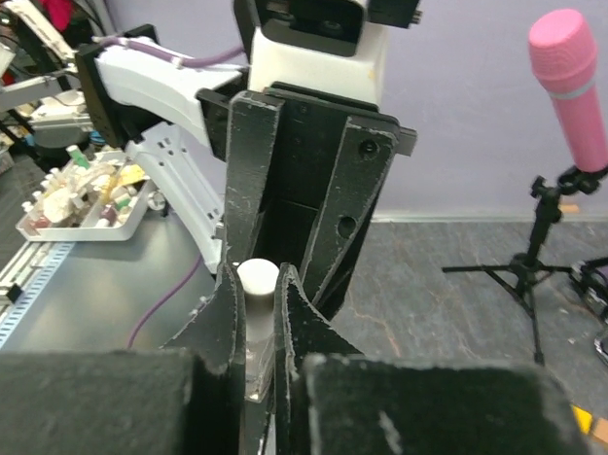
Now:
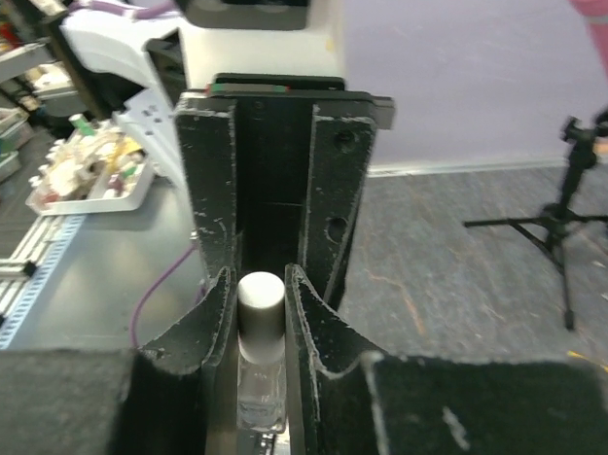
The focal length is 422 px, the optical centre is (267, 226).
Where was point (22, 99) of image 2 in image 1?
[8, 128]
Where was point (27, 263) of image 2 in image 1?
[13, 287]
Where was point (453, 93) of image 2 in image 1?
[434, 151]
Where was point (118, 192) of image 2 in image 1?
[110, 222]
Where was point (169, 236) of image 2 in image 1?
[159, 267]
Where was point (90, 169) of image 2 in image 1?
[84, 198]
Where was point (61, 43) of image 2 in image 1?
[92, 74]
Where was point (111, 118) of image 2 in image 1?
[125, 146]
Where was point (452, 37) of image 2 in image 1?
[434, 101]
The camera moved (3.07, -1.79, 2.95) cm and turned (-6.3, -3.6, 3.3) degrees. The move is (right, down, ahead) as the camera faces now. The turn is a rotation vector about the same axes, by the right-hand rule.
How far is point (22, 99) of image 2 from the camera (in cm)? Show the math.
Same point in image 1: (8, 128)
Lens distortion: small
Without the rotation = (8, 128) rotated by (6.3, 3.6, -3.3) degrees = (30, 97)
Parallax in x = 30 − 22 = 8 px, too small to triangulate
Depth ≈ 172.7 cm
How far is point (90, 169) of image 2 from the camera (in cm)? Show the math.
Same point in image 1: (84, 198)
Lens distortion: small
Without the rotation = (84, 198) rotated by (6.3, 3.6, -3.3) degrees = (110, 162)
Parallax in x = 110 − 90 = 20 px
Pixels from centre = 110 − 267 = -157 px
Depth = (focal length × move right − pixels from centre × move ahead) / parallax = (422 × 3.07 − (-157) × 2.95) / 20 = (1295.54 − (-463.15)) / 20 = 1758.69 / 20 = 87.9 cm
